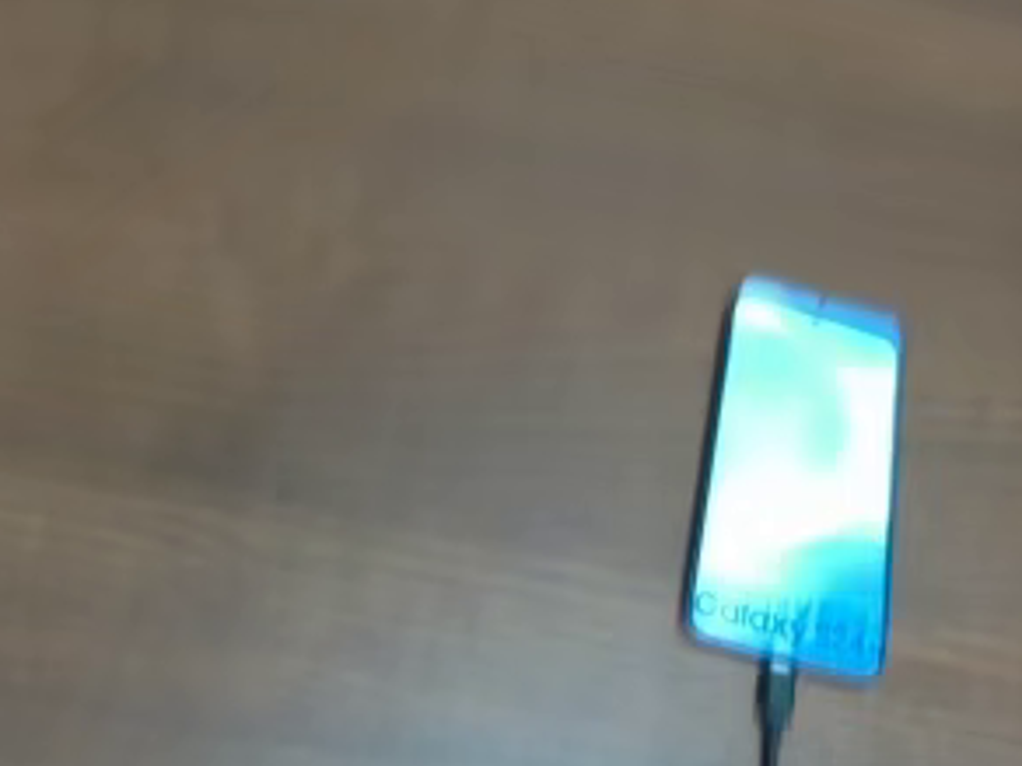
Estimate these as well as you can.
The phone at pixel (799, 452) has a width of 8 cm.
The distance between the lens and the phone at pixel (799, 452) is 45 cm.
